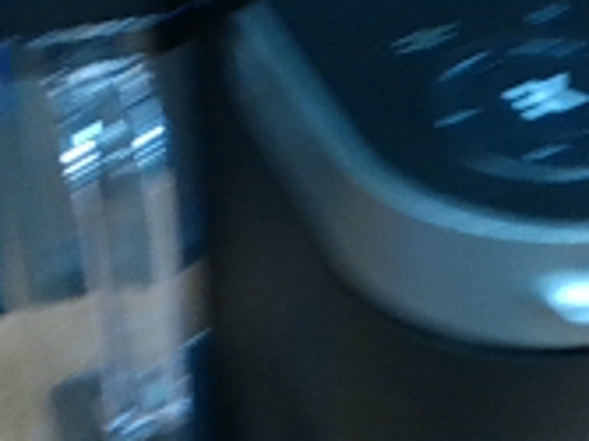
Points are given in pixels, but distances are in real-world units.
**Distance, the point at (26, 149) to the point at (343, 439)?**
About 145 mm apart.

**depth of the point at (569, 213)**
About 245 mm.

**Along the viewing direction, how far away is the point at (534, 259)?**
Looks like 241 mm.

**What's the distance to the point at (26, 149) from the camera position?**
The camera is 368 mm from the point at (26, 149).

